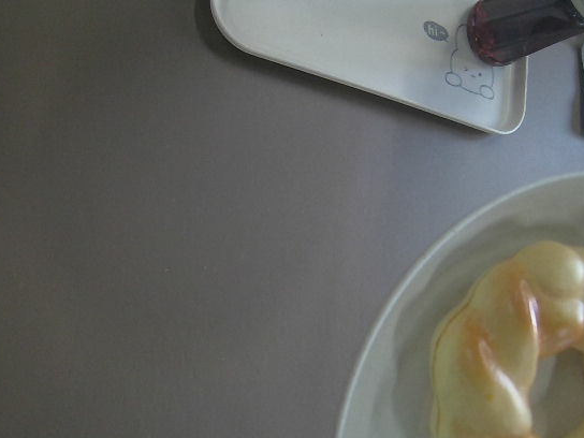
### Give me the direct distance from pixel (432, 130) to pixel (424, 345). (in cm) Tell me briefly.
Roughly 29.3 cm.

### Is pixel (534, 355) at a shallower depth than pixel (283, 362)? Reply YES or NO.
YES

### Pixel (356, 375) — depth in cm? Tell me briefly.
17.0 cm.

